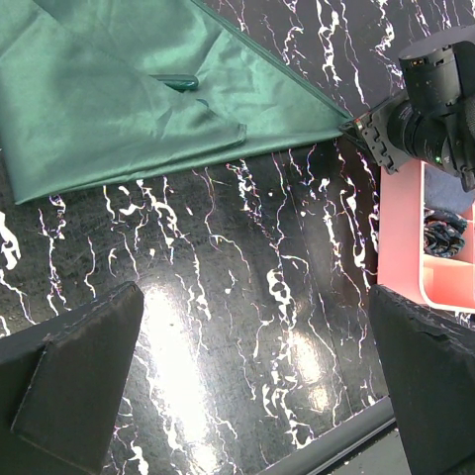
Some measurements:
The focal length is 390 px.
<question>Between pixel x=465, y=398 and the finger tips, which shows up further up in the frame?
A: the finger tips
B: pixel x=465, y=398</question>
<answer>A: the finger tips</answer>
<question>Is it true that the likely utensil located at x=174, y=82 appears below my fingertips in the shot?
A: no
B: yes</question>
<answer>A: no</answer>
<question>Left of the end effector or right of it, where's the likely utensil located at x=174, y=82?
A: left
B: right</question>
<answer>A: left</answer>
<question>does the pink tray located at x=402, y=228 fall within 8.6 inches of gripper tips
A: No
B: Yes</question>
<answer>A: No</answer>
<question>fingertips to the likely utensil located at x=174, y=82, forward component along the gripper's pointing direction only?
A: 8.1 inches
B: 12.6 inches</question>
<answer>B: 12.6 inches</answer>
